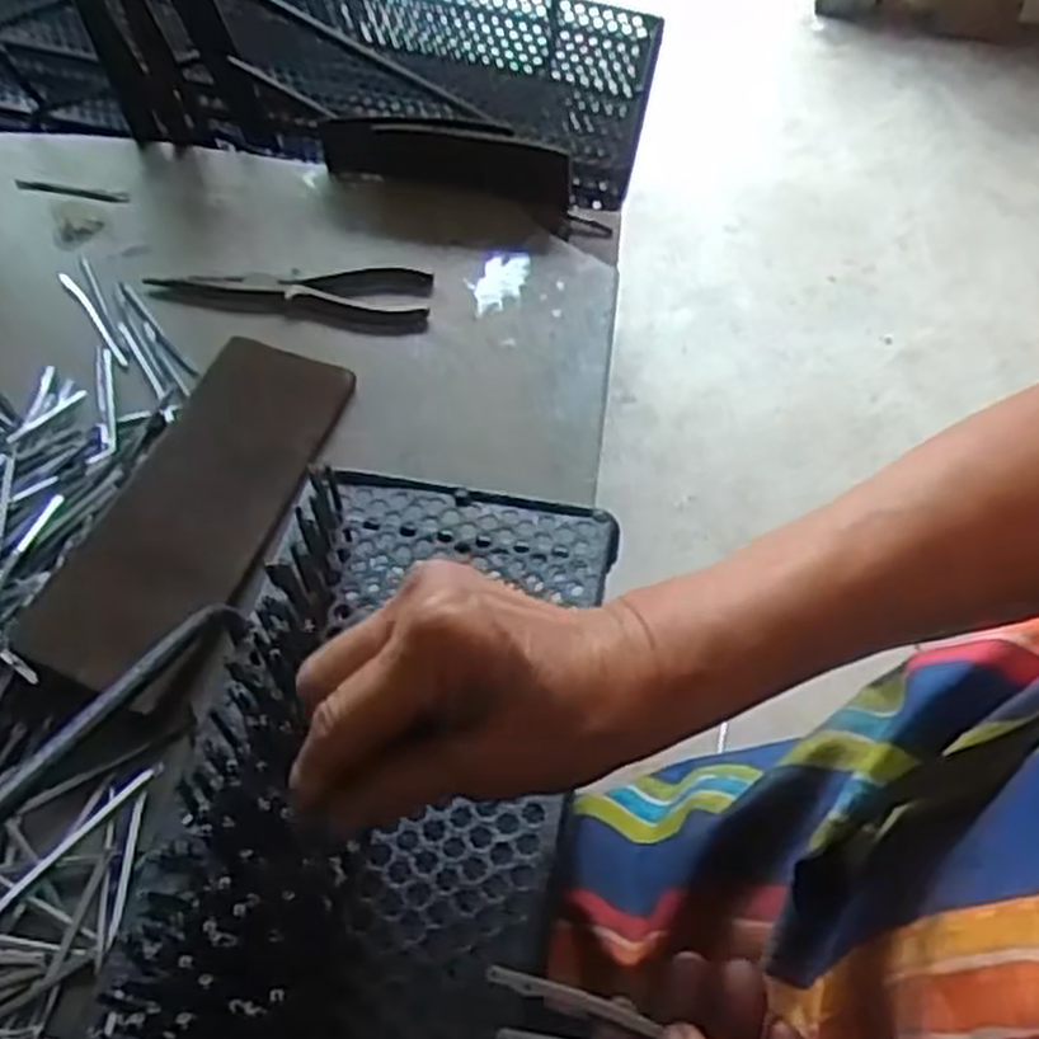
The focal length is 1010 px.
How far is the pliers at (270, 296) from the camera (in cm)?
67.6
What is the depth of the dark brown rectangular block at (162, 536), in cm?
55.2
